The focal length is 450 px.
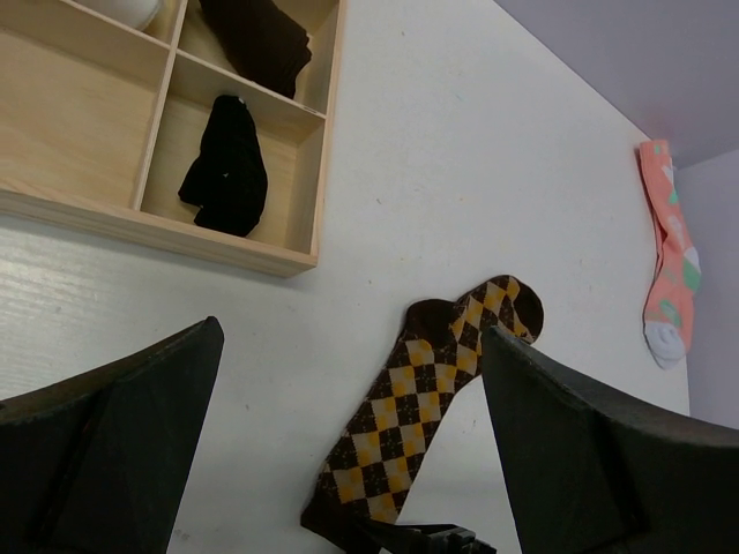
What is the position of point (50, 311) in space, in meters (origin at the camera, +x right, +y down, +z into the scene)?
(-0.183, 0.018, 0.257)

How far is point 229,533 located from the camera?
11.48 inches

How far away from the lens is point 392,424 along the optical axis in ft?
1.206

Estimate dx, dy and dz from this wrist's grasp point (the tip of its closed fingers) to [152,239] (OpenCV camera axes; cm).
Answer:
(-12.6, -4.2, 12.6)

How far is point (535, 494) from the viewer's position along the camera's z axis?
0.100 m

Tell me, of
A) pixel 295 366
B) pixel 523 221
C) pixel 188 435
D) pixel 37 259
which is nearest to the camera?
pixel 188 435

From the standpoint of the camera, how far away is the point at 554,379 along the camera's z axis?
0.315 ft

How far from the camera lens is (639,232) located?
682 millimetres

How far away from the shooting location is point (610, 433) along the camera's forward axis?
0.228 ft

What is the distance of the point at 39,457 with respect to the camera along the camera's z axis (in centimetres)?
6.8

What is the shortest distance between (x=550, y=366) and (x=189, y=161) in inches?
11.23

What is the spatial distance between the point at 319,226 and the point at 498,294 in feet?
0.746

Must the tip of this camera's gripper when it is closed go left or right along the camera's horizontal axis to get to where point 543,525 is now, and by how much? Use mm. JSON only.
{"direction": "right", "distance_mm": 43}

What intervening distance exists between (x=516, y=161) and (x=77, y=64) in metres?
0.440

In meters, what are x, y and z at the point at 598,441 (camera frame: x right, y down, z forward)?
(0.037, 0.026, 0.072)

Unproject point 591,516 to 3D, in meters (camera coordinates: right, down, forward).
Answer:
(0.037, 0.039, 0.074)

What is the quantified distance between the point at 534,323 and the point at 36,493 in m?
0.471

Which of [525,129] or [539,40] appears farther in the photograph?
[539,40]

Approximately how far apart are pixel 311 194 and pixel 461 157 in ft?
0.729

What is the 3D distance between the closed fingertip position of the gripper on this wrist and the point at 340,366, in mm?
215

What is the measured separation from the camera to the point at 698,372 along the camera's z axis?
71.2 cm

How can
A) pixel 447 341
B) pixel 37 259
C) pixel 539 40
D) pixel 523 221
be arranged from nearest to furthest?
pixel 37 259, pixel 447 341, pixel 523 221, pixel 539 40

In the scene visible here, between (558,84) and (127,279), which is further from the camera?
(558,84)

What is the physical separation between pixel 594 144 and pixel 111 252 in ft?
2.089

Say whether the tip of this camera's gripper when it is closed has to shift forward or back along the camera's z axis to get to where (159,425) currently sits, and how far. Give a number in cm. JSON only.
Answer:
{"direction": "back", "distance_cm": 4.3}

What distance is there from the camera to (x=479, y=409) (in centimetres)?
43.5
